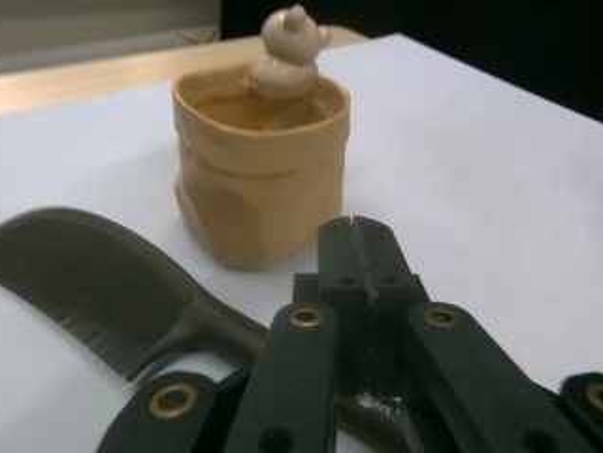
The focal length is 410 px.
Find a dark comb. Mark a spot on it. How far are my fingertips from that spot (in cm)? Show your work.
Where the fingertips would meet: at (346, 253), depth ≈ 11.4 cm
Dark comb: at (70, 261), depth ≈ 17.9 cm
Ahead = object depth − fingertip depth = 17.9 − 11.4 = 6.5 cm
Right of the fingertips ≈ -11.6 cm
Down from the fingertips ≈ 0.8 cm
Straight-line distance = √(ahead² + right² + down²) = √(6.5² + (-11.6)² + 0.8²) = 13.3 cm
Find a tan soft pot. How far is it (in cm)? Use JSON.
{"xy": [259, 182], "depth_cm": 16.1}
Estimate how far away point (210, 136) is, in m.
0.149
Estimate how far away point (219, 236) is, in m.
0.184
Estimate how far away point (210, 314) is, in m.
0.163
